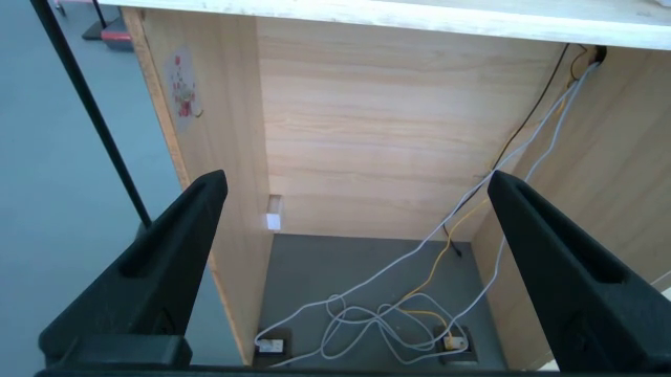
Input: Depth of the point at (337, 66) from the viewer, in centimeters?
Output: About 81.8 cm.
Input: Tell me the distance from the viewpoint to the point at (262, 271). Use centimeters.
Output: About 104.4 cm.
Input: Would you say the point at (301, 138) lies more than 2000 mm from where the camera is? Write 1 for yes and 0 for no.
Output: 0
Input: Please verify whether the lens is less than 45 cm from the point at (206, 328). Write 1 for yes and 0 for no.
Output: 0
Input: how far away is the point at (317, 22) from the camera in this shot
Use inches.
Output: About 29.6 in.
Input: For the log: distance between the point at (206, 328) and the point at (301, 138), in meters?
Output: About 0.647 m.
